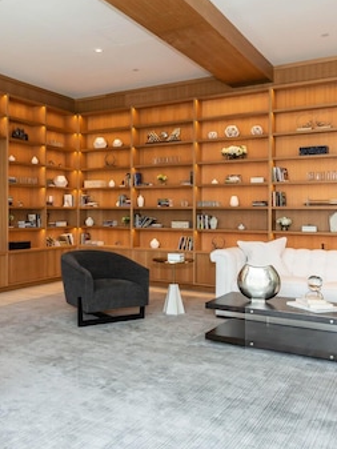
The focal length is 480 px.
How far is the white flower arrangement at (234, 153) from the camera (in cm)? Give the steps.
Opposite edges: (221, 153), (247, 151)
Real size ~ 39.9 cm
Size in pixels = sqrt((247 - 221)**2 + (153 - 151)**2) = 26 px
Distance = focal length * real size / size in pixels = 480 * 39.9 / 26 = 736.6 cm
